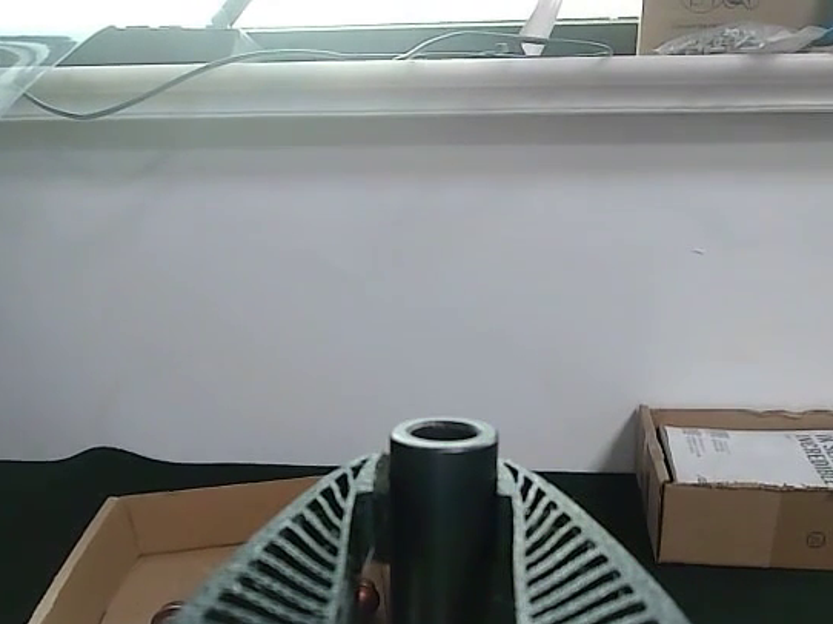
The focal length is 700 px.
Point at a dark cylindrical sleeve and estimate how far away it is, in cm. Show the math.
Pixel: (441, 529)
Endpoints: (391, 533), (492, 533)
Size in pixels = 492 − 391 = 101 px
True size ≈ 1.8 cm
Depth = focal length × true size / size in pixels = 700 × 1.8 / 101 = 12.5 cm
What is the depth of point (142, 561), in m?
0.392
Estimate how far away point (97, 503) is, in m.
0.464
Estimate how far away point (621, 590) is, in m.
0.094
